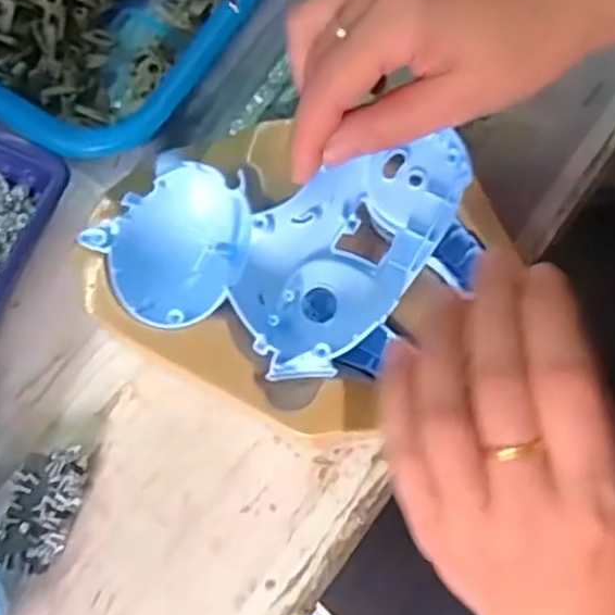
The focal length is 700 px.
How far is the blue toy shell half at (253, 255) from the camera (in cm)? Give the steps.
Edges: (79, 238), (460, 205)
Actual size: about 16.7 cm
Apparent size = sqrt((460 - 79)^2 + (238 - 205)^2) = 382 px
Depth = focal length * actual size / apparent size = 700 * 16.7 / 382 = 30.6 cm
